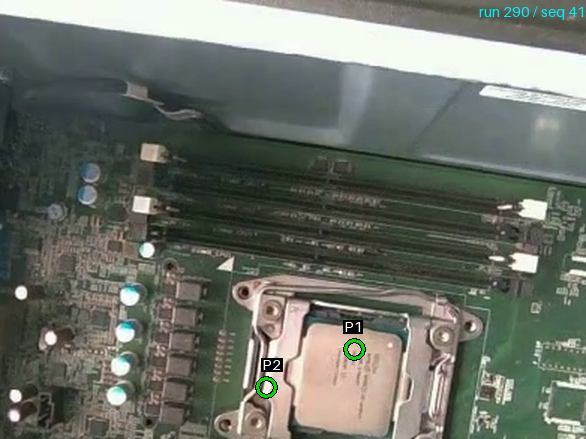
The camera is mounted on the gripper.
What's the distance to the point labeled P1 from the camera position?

238 millimetres

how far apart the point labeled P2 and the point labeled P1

40 millimetres

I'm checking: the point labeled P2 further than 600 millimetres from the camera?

No

